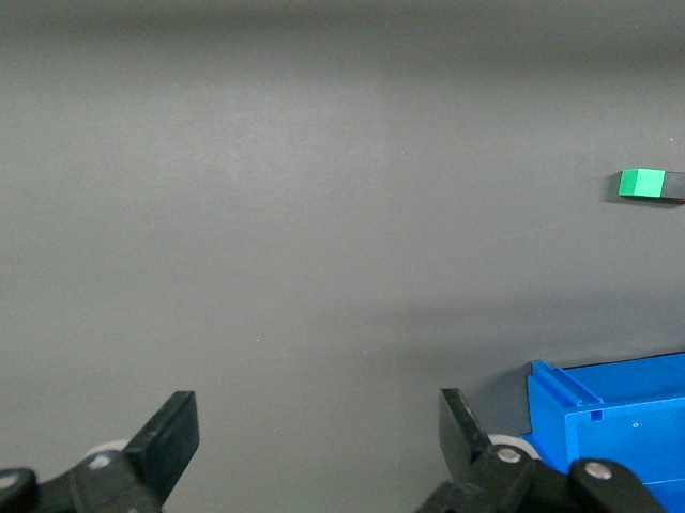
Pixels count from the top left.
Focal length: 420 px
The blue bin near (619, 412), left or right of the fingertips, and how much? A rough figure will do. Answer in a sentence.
Taken left-right from the claw, the blue bin near (619, 412) is located 32 centimetres to the right.
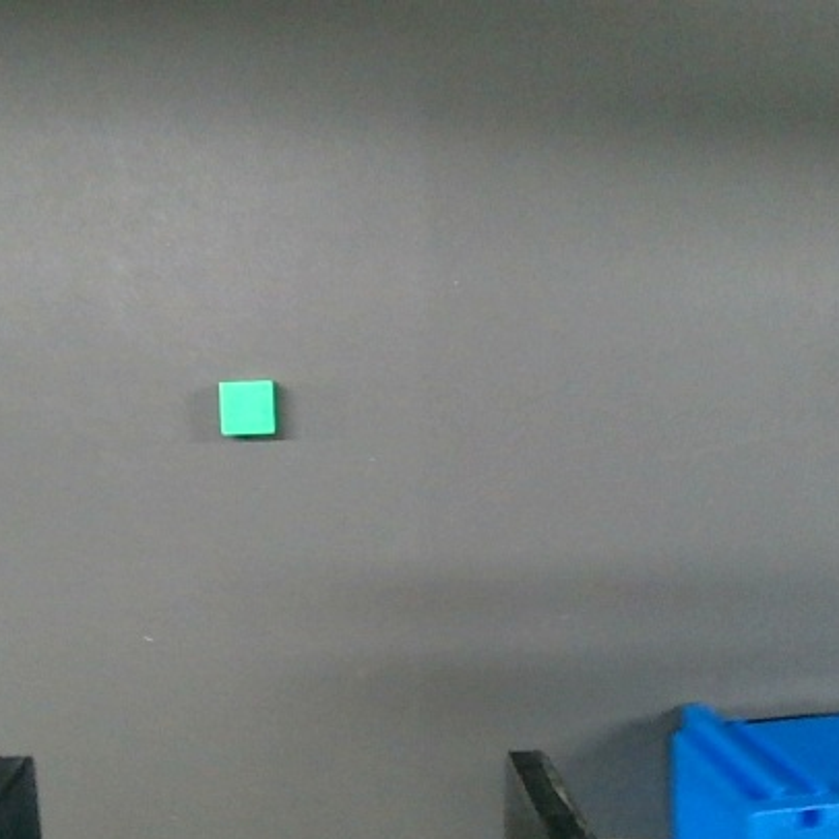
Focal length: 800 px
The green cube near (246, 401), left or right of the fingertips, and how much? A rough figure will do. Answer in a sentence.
Taken left-right from the claw, the green cube near (246, 401) is located 4 centimetres to the left.
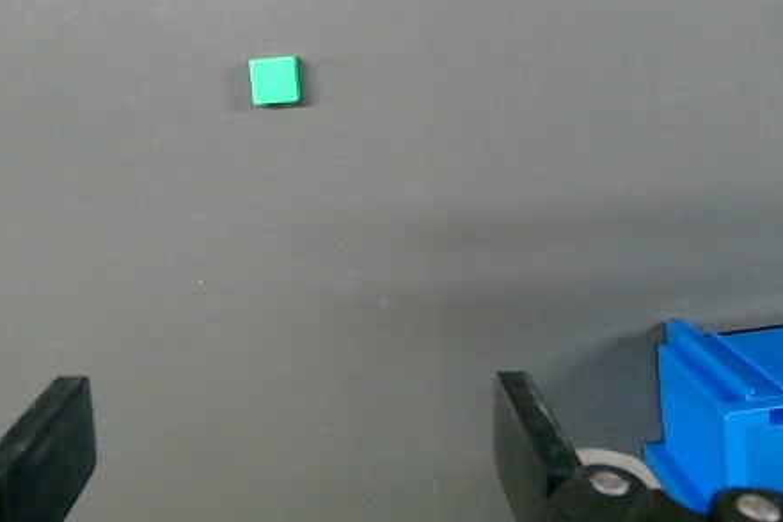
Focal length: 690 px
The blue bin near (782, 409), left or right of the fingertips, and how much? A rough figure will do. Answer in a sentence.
Taken left-right from the claw, the blue bin near (782, 409) is located 30 centimetres to the right.
